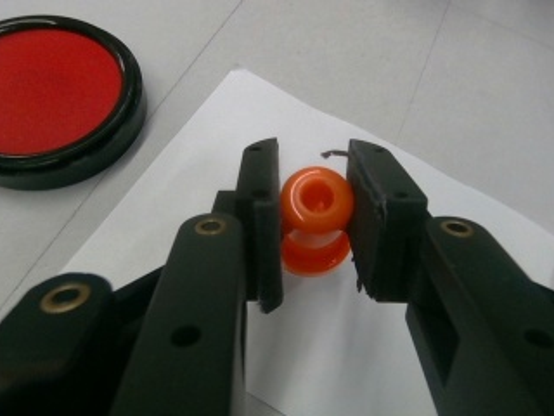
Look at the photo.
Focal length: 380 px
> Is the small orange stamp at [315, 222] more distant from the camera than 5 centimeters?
yep
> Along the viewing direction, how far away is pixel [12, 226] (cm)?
Maybe 12.3 centimeters.
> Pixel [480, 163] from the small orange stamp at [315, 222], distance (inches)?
Straight line: 3.8 inches.
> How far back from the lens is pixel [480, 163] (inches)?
It's about 6.1 inches away.
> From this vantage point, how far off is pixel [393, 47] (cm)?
Looks like 17.7 centimeters.
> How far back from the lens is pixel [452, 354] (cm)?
Its depth is about 7.0 centimeters.
